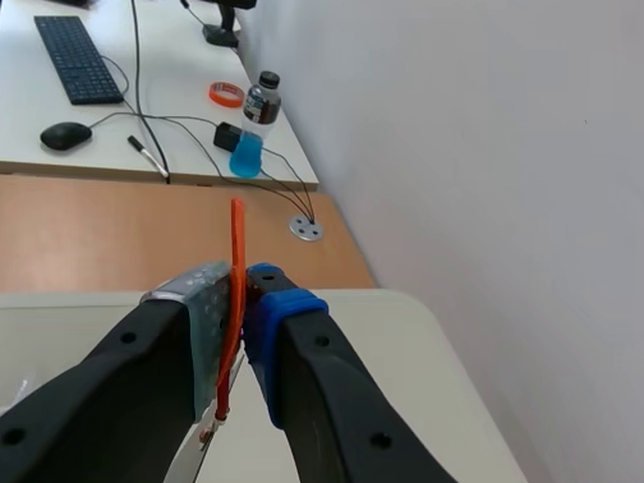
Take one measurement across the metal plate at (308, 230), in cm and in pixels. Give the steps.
Physical span ≈ 7.0 cm
Edges: (290, 222), (322, 236)
Span in the image = √((322 - 290)² + (236 - 222)²) = 35 px
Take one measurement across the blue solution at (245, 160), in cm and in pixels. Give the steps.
Physical span ≈ 9.2 cm
Edges: (242, 177), (251, 133)
Span in the image = √((251 - 242)² + (177 - 133)²) = 45 px
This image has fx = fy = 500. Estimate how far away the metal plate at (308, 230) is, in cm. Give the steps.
Depth = focal length × physical span / span in the image = 500 × 7.0 / 35 = 100.0 cm
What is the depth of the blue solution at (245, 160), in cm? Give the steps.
Depth = focal length × physical span / span in the image = 500 × 9.2 / 45 = 102.2 cm
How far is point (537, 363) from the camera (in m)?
0.659
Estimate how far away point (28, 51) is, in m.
1.136
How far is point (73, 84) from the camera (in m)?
1.078
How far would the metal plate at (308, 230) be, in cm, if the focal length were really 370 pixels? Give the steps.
Depth = focal length × physical span / span in the image = 370 × 7.0 / 35 = 74.0 cm
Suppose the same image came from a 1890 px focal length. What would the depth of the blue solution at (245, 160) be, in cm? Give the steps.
Depth = focal length × physical span / span in the image = 1890 × 9.2 / 45 = 386.4 cm
